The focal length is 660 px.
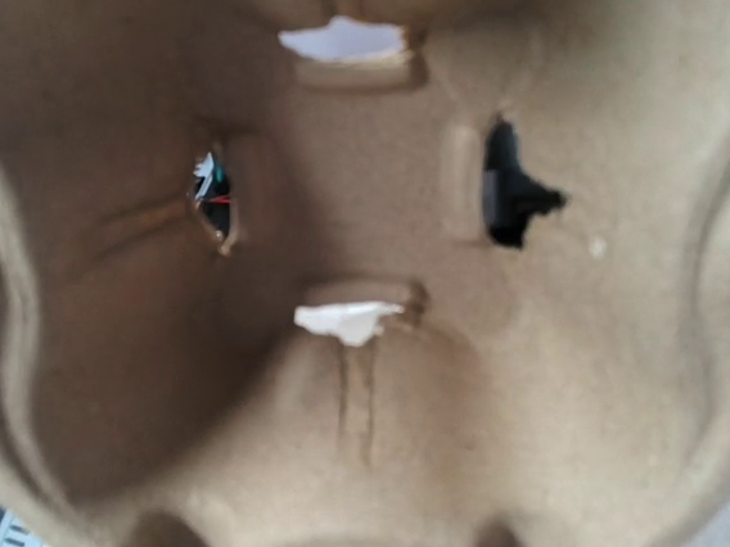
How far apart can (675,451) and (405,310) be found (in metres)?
0.048

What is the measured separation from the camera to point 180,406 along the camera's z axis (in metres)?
0.094

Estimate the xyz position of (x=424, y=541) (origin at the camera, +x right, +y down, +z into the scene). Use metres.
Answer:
(0.008, 0.034, 0.080)

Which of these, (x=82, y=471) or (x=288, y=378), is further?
(x=288, y=378)

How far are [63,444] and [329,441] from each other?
0.118ft

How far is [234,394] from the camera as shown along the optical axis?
0.328ft

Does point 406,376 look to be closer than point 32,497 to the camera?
No

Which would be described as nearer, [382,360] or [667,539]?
[667,539]

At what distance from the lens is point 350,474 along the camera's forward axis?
87mm

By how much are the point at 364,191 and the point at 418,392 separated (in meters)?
0.033

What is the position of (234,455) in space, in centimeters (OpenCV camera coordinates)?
(-1.9, 2.6, 9.1)

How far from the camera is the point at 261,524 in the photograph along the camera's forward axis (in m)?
0.082

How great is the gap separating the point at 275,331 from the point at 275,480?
2.7 cm

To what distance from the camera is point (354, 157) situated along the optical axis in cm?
10.3

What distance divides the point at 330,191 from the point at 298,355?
2.6cm

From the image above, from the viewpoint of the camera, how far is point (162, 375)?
0.094 m

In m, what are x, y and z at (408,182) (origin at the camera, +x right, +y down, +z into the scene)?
(0.007, -0.014, 0.104)

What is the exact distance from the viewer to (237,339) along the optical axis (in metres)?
0.106

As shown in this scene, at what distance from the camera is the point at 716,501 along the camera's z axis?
0.239 ft

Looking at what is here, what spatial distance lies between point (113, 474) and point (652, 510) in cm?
7.0

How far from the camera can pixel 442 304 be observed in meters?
0.107
